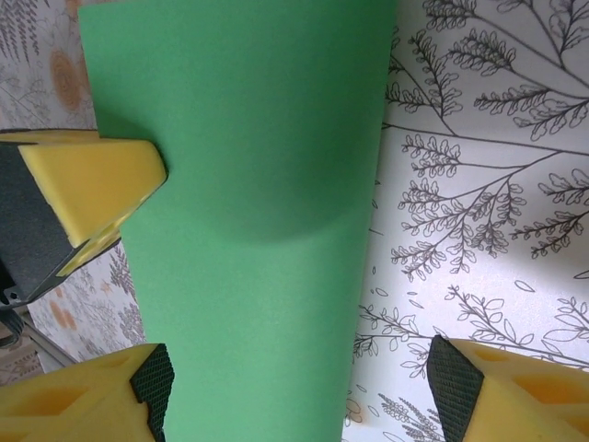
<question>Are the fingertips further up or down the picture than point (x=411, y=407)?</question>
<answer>up</answer>
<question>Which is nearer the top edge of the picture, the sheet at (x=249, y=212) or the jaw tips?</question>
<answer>the sheet at (x=249, y=212)</answer>
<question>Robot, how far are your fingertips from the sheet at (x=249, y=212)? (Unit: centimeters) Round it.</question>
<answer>5</answer>
